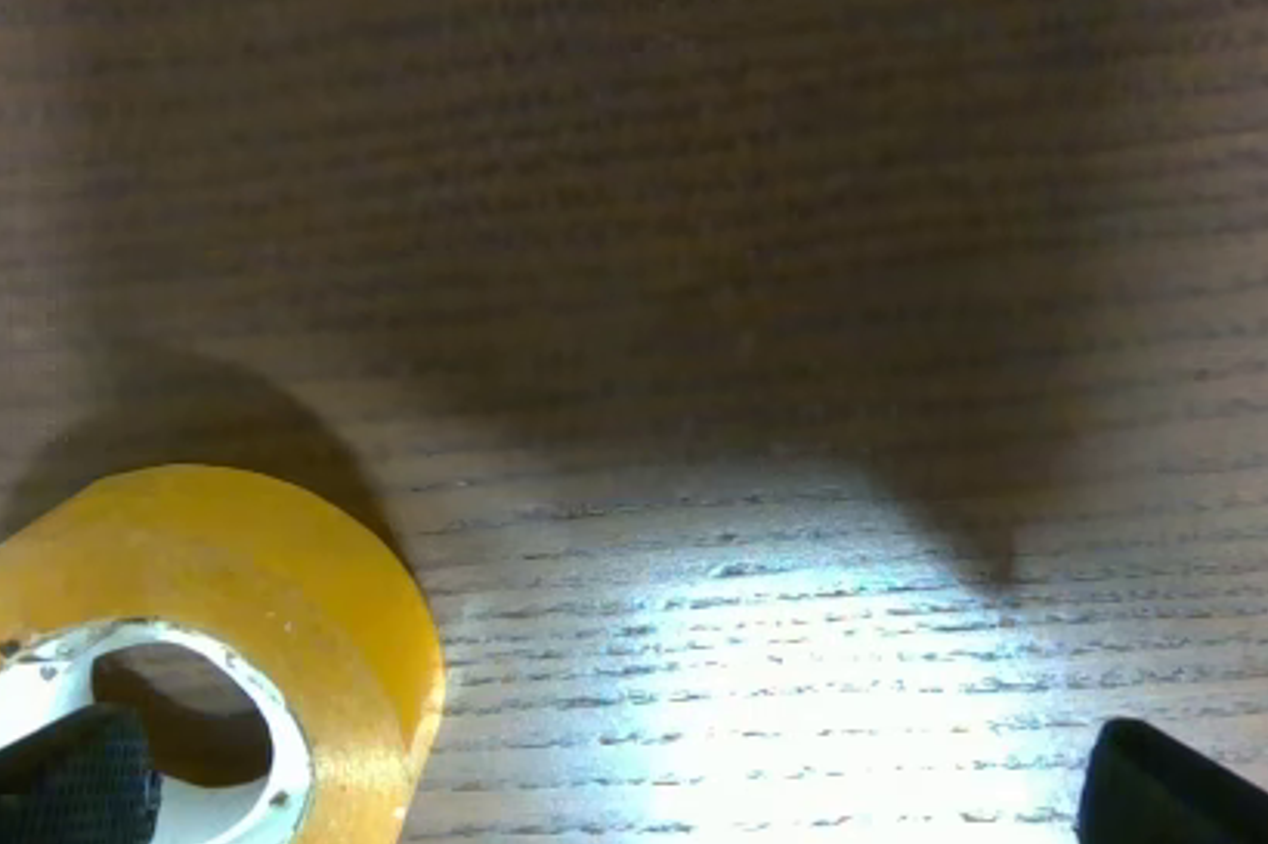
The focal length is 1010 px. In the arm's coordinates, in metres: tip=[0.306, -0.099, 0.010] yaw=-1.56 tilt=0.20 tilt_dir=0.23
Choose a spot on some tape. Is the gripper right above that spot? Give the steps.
Tape: at (190, 554)
Where the gripper would land: (607, 654)
Offset right in the image ≈ -0.041 m
Offset up in the image ≈ 0.018 m
Image right, in the arm's axes = (cos(yaw), sin(yaw)) = (cos(-1.56), sin(-1.56)) = (0.011, -1.000)
Image up, in the arm's axes = (-sin(yaw), cos(yaw)) = (1.000, 0.011)
Move = offset right × image right + offset up × image up = -0.041 × (0.011, -1.000) + 0.018 × (1.000, 0.011) = (0.018, 0.041) m
Target = tip + move = (0.306, -0.099) + (0.018, 0.041) = (0.324, -0.058) m
Length of the move = √(0.018² + 0.041²) = 0.045 m
Lined up (within 0.02 m)? 0.045 ≥ 0.02, so no
